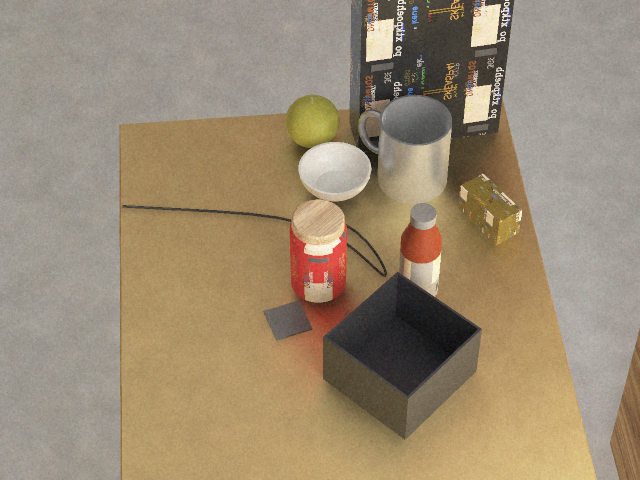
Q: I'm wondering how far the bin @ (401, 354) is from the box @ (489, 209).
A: Roughly 0.23 meters in a straight line.
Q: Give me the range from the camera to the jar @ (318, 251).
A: Roughly 1.74 meters.
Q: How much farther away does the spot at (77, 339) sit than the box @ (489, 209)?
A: 1.08 meters behind.
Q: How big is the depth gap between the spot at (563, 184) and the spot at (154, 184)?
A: It's 1.26 meters deeper.
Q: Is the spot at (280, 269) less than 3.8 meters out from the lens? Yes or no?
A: yes
